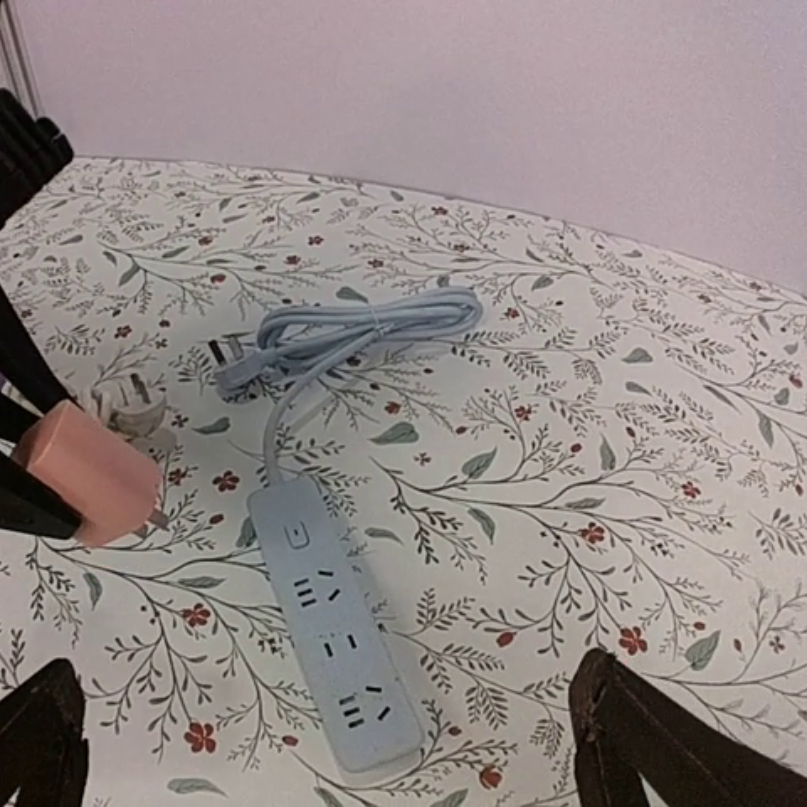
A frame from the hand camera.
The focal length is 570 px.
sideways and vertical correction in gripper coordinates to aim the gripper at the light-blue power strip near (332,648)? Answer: In the gripper's own frame, pointing the fingers straight at the light-blue power strip near (332,648) calls for a shift of 6 mm to the right and 141 mm down.
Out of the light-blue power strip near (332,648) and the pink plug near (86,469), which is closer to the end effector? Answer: Between the light-blue power strip near (332,648) and the pink plug near (86,469), the end effector is closest to the pink plug.
